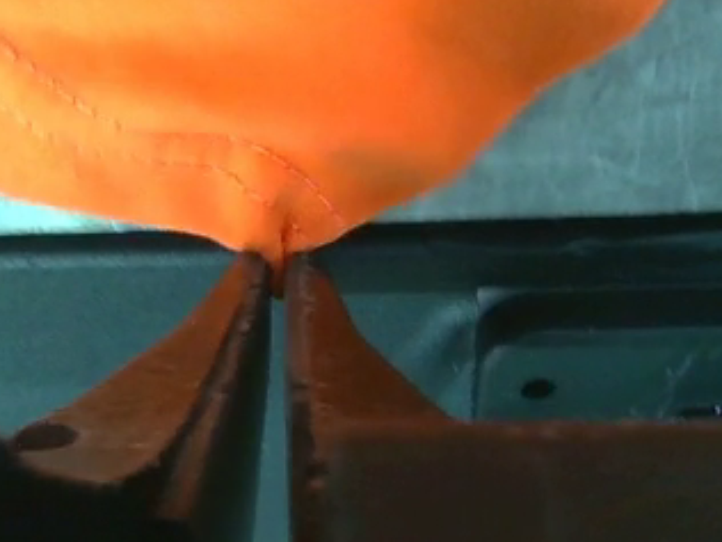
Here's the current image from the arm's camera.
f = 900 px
i need the depth for the spot at (556, 168)
Reply in plain English.
The spot at (556, 168) appears at a camera distance of 14 cm.

Which would the camera see as farther away: the spot at (10, 303) or the spot at (113, 81)? Reply in plain English.
Checking the spot at (10, 303) against the spot at (113, 81), the farther from the camera turns out to be the spot at (10, 303).

I need to know which is nearer the camera, the spot at (654, 264) or the spot at (611, 108). Reply in plain English.
Between the spot at (611, 108) and the spot at (654, 264), the nearer to the camera turns out to be the spot at (611, 108).

Let me know whether the spot at (99, 129) is farther from the camera than 20 cm.
No.

